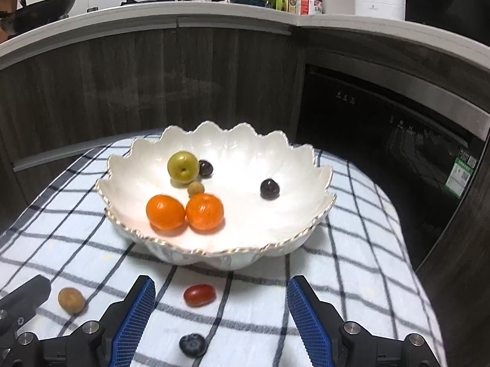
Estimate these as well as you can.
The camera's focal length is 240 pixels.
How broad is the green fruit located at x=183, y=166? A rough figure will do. 45mm
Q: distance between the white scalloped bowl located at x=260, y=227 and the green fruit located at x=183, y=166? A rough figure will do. 137mm
